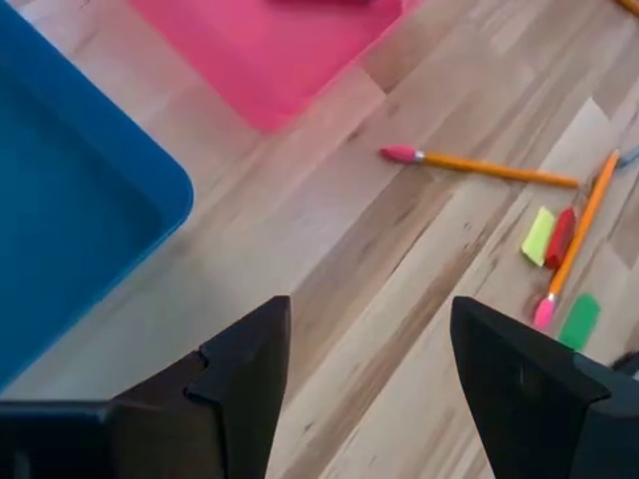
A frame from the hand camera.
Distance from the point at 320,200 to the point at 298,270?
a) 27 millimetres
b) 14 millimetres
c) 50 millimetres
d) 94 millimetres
c)
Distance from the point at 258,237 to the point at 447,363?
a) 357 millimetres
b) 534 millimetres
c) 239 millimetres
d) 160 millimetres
d)
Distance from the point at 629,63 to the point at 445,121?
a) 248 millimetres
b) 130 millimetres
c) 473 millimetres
a)
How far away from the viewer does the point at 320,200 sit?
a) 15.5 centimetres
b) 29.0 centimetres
b)
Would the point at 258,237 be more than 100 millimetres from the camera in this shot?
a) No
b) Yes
b)
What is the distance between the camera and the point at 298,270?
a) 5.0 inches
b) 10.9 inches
b)
